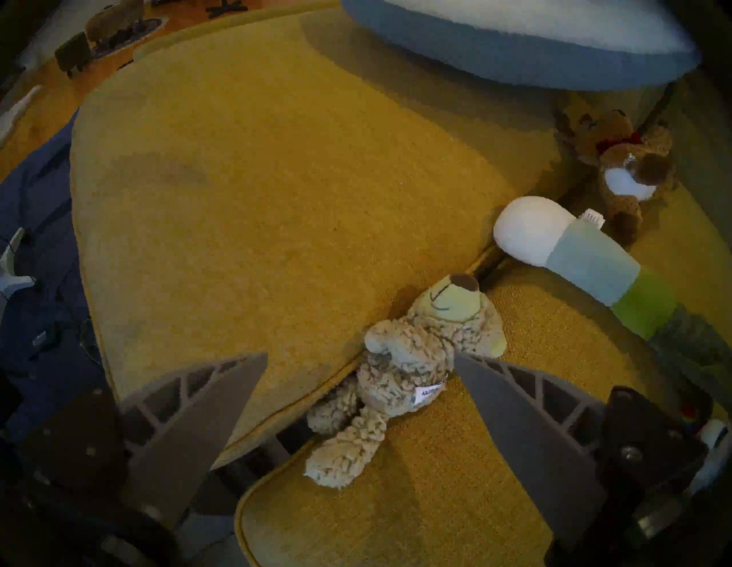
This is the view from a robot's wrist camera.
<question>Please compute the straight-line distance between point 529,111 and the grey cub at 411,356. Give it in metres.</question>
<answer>0.324 m</answer>
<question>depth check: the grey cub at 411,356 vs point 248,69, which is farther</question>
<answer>point 248,69</answer>
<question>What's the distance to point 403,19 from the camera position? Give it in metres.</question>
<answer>0.232 m</answer>
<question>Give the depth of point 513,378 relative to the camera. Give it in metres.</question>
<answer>0.080 m</answer>
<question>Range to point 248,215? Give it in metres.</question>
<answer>0.192 m</answer>
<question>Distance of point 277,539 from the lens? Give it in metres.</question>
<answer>0.150 m</answer>
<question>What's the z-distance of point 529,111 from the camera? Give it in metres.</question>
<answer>0.289 m</answer>
